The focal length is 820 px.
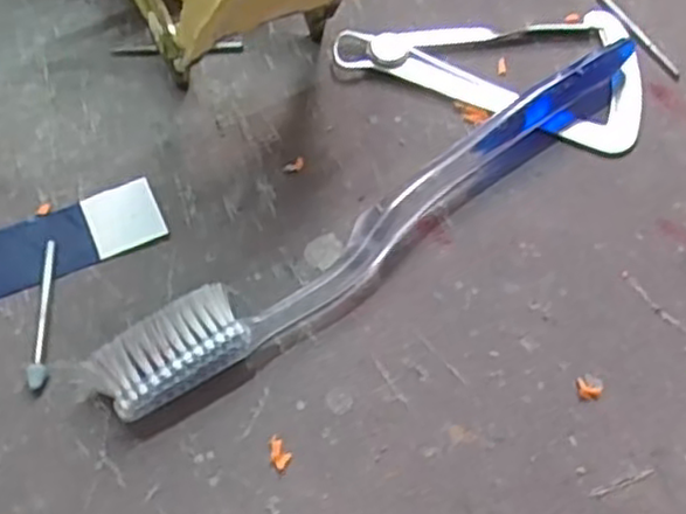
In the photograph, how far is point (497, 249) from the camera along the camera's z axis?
230 millimetres

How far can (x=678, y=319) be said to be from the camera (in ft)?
0.714

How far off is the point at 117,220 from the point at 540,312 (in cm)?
11.8

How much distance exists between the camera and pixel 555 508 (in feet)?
0.626

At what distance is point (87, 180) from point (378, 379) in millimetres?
102

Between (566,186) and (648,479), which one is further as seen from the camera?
(566,186)

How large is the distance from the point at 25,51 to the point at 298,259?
0.117m

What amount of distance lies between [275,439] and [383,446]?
2.6cm

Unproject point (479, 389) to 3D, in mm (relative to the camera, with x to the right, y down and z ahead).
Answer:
(35, 34, 206)

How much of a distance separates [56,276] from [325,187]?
0.253 ft

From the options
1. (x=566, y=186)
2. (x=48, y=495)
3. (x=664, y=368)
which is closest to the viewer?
(x=48, y=495)

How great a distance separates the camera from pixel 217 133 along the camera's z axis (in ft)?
0.816

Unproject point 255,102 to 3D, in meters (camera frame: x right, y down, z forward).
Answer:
(-0.027, -0.048, 0.256)

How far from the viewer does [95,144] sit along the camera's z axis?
0.246 meters

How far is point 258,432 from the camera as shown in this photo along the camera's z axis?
0.198 metres

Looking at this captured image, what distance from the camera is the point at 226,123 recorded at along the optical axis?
25.1 cm

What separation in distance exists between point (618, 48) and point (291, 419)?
6.13 inches

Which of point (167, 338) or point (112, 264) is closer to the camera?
point (167, 338)

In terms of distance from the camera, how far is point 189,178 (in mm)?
239

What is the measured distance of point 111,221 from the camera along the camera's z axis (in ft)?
0.751

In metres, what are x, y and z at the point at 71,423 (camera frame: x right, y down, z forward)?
(-0.065, 0.040, 0.199)

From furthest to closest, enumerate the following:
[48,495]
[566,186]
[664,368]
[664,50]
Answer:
[664,50] → [566,186] → [664,368] → [48,495]

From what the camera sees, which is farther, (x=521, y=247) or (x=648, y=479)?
(x=521, y=247)
